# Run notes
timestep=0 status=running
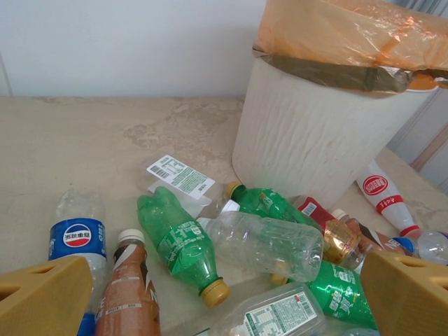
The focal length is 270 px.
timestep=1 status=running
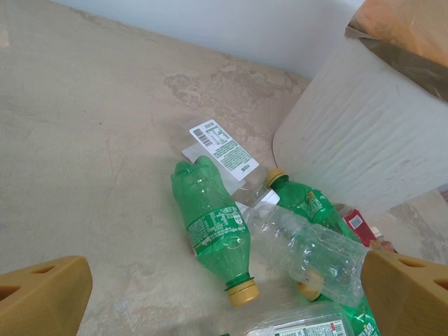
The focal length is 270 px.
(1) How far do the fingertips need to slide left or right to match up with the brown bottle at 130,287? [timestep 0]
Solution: Left: 89 mm.
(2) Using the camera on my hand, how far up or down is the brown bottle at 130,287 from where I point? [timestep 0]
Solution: Down: 147 mm.
